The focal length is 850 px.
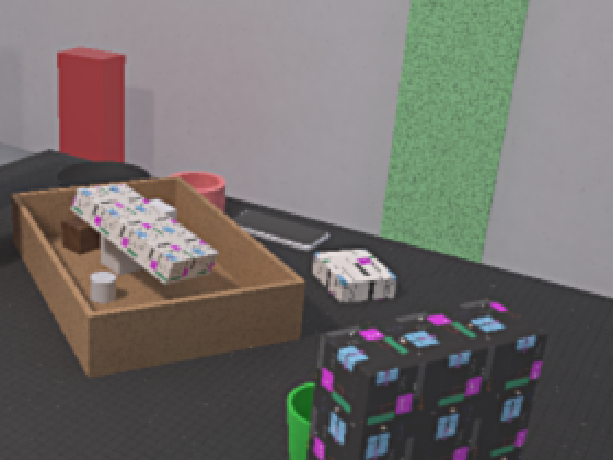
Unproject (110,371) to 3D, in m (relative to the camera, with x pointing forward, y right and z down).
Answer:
(0.905, -0.211, 0.154)

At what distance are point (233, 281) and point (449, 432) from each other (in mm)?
527

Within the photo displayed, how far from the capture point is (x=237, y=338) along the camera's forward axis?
976mm

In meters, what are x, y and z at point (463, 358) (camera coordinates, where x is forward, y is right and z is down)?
(0.632, 0.107, 0.090)

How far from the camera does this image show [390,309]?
1115 mm

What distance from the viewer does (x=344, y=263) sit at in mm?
1159

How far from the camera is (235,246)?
1.128 meters

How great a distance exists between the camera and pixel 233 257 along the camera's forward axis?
1.139 meters

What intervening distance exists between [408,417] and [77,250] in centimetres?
67.2

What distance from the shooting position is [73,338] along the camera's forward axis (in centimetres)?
93.4

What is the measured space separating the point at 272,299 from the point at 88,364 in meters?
0.223

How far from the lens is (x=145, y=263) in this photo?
100.5 centimetres

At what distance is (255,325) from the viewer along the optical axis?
38.63 inches
